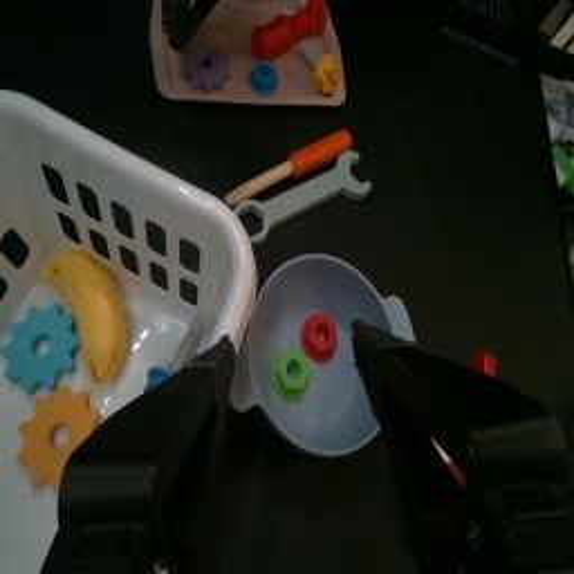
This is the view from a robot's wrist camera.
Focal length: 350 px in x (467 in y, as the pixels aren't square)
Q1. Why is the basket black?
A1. It isn't black; it's white.

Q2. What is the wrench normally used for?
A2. It is used for tightening or loosening nuts and bolts.

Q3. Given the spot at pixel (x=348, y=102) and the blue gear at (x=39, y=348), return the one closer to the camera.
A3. the blue gear at (x=39, y=348)

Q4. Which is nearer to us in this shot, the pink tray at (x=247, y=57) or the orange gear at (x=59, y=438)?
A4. the orange gear

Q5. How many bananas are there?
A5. There is one banana.

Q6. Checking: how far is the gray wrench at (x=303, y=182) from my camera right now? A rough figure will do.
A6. approx. 347 millimetres

